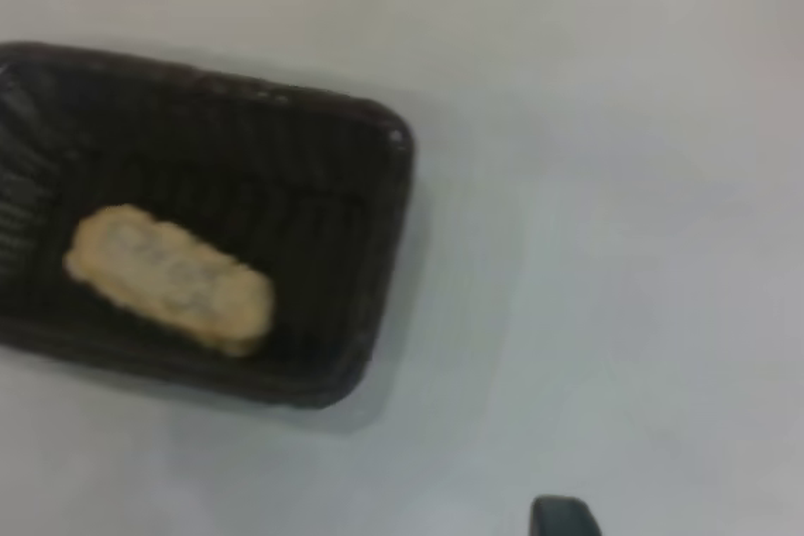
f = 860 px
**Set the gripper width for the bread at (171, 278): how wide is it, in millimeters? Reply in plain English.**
In reality, the bread at (171, 278) is 63 millimeters wide.

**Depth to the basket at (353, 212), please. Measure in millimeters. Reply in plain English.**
The basket at (353, 212) is at a depth of 609 millimeters.

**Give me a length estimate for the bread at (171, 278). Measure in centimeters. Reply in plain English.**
Along its longest axis, the bread at (171, 278) measures 15.2 centimeters.

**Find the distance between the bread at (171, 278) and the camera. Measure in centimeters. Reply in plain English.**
The distance between the lens and the bread at (171, 278) is 56.7 centimeters.

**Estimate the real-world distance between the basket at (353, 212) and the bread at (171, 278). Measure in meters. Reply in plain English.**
A string stretched from the basket at (353, 212) to the bread at (171, 278) would measure 0.135 meters.

